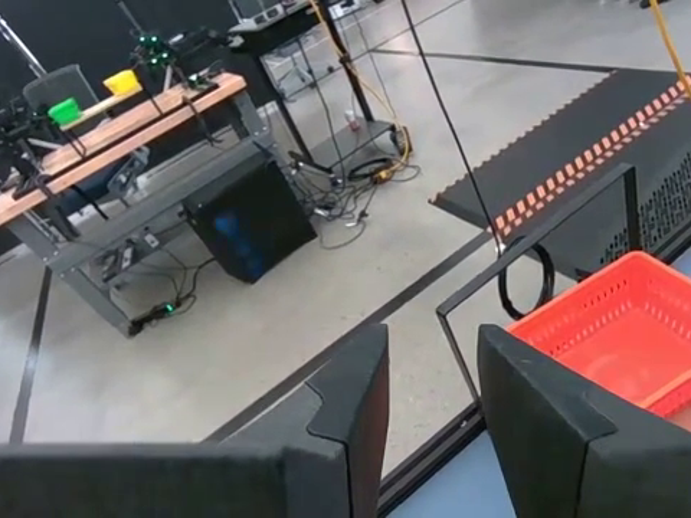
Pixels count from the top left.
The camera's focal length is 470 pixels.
<question>Let me know the depth of pixel [583, 298]. Report lengths in m.</question>
<answer>0.37</answer>
<question>How much distance lies between pixel [648, 213] and pixel [264, 150], point to point (m)?</question>
<answer>1.82</answer>
<question>Work out how far pixel [264, 150] is from the camera's viewpoint. Report lengths in m.</question>
<answer>2.33</answer>
<question>Give me the depth of pixel [75, 45]. Report lengths in m.</question>
<answer>3.69</answer>
<question>does pixel [648, 213] sit closer to the lens than pixel [202, 351] does</question>
<answer>Yes.</answer>
